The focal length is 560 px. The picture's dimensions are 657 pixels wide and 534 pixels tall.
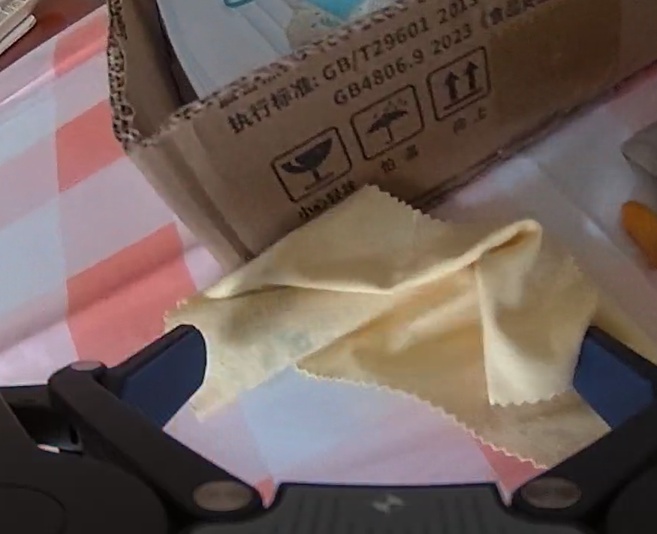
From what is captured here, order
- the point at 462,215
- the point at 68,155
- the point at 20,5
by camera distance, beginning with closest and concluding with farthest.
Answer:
the point at 462,215 < the point at 68,155 < the point at 20,5

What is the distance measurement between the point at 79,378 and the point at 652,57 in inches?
8.51

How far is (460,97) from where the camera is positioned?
15.6cm

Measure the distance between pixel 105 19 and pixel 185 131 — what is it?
28.3 centimetres

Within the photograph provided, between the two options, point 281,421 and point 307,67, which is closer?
point 307,67

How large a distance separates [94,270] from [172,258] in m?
0.038

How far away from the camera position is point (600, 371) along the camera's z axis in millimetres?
106

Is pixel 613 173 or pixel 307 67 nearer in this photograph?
pixel 307 67

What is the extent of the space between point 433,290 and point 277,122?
2.30 inches

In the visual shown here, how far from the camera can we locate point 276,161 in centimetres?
14.5

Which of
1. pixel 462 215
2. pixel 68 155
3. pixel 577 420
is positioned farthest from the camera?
pixel 68 155

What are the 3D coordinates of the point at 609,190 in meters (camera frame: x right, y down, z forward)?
(0.092, -0.024, 0.167)

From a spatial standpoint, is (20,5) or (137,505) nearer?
(137,505)

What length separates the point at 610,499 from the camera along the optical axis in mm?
57

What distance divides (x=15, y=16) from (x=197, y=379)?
23.07 inches

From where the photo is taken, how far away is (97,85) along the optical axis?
0.978 feet

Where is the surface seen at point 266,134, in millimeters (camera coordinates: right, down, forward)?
(-16, -33, 138)

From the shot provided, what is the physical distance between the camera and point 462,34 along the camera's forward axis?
5.44 inches

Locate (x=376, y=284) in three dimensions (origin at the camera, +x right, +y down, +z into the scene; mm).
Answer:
(12, 4, 143)

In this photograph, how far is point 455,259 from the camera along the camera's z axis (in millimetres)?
139

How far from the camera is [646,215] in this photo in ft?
0.508

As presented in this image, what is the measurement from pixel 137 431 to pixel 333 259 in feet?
0.280

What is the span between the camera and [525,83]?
6.44 inches
